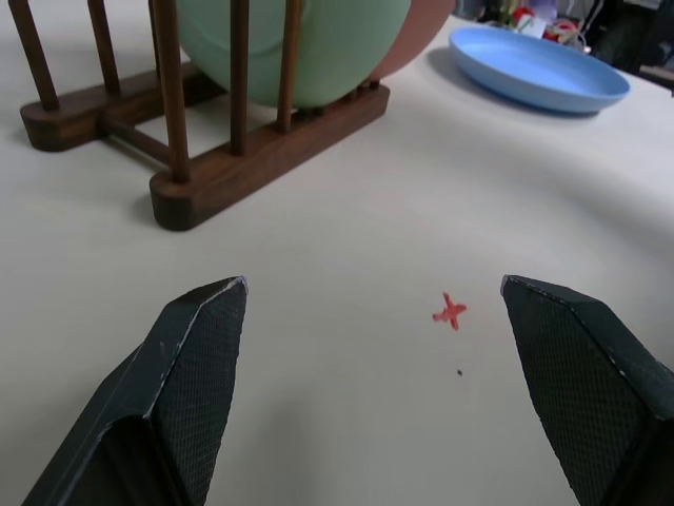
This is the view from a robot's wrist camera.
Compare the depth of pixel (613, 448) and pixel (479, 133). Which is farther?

pixel (479, 133)

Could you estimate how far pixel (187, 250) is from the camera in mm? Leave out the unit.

189

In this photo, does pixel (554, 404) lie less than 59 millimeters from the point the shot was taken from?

no

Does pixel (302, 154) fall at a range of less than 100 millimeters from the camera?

no

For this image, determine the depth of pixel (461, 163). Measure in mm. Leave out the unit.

293

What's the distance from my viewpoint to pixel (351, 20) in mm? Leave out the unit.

202

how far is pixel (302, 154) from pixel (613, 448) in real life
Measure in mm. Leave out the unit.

223

